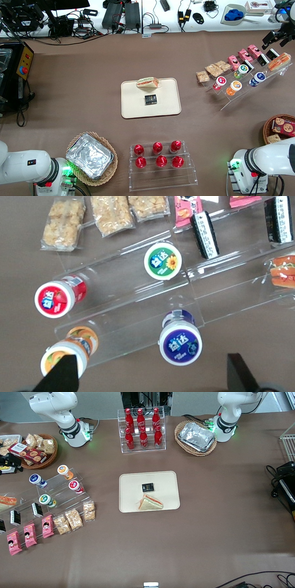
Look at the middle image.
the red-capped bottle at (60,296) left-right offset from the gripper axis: 6.2 inches to the left
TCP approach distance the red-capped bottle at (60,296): 8.8 inches
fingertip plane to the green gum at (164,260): 8.9 inches
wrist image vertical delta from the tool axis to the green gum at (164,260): 1.5 inches up
